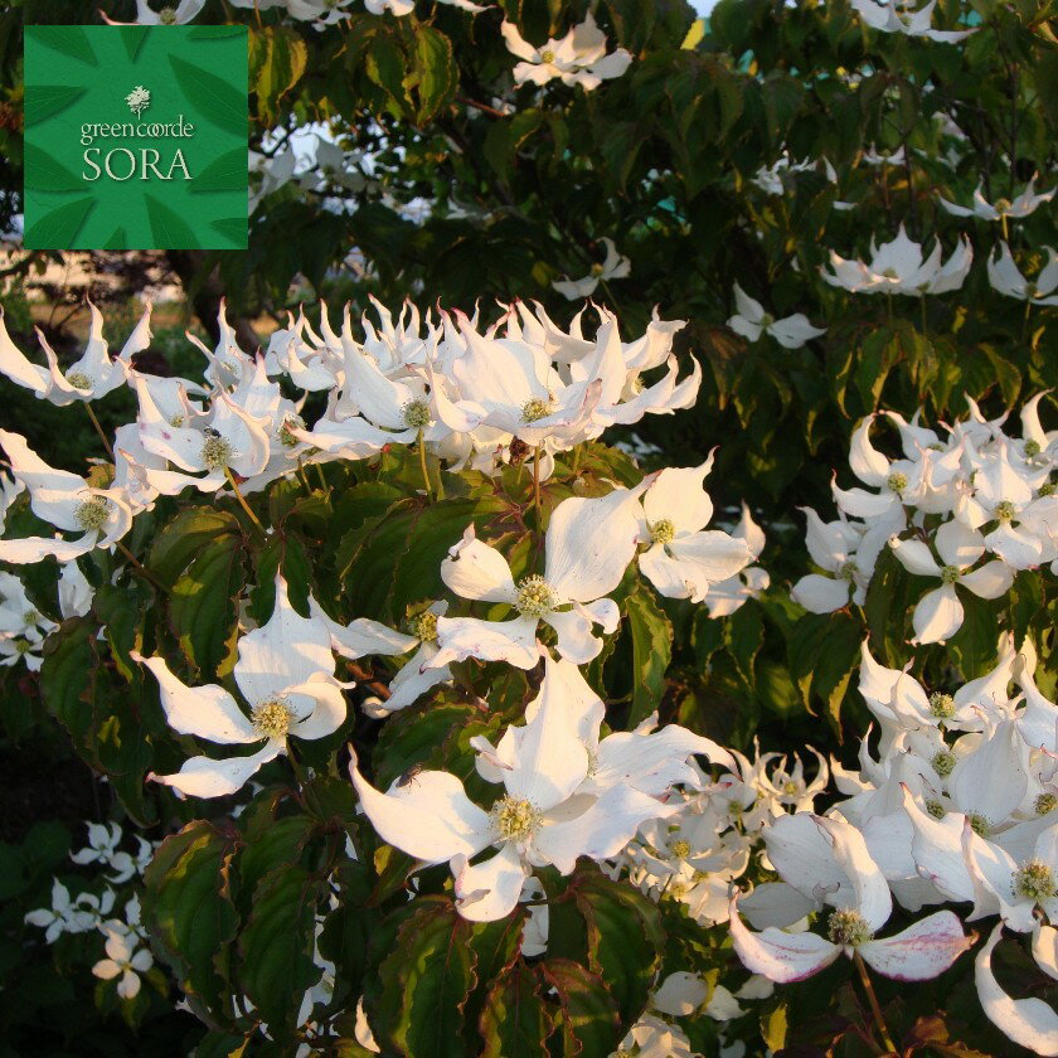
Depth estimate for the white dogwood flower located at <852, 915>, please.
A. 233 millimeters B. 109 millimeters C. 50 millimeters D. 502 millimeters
D
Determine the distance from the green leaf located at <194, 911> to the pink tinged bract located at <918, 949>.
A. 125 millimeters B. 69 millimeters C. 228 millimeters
C
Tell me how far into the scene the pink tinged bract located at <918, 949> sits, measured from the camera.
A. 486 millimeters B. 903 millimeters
A
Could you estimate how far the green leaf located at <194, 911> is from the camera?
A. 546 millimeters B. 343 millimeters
A
